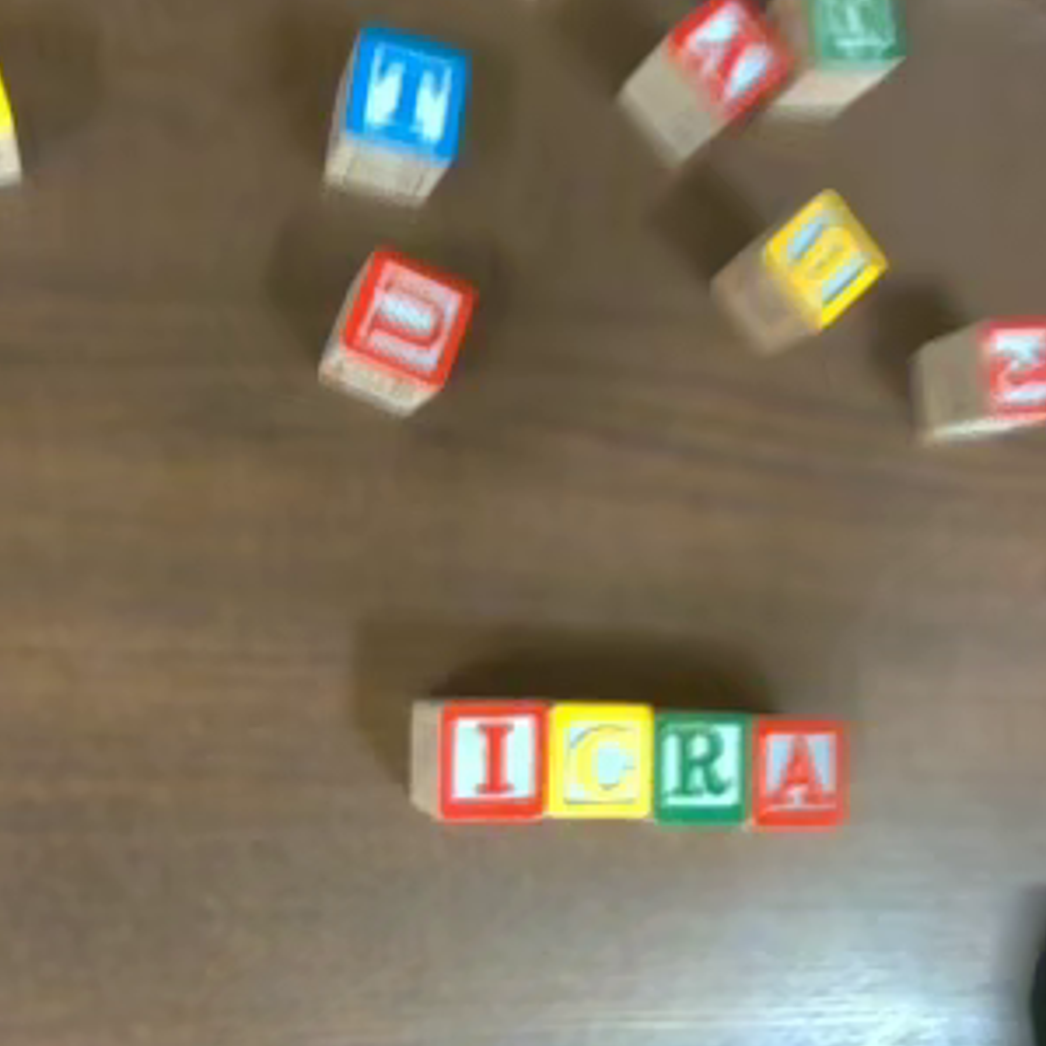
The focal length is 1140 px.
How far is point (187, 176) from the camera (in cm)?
31.9
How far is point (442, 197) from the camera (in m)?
0.338
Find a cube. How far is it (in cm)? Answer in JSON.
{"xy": [404, 96], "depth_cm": 30.5}
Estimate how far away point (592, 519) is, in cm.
34.4
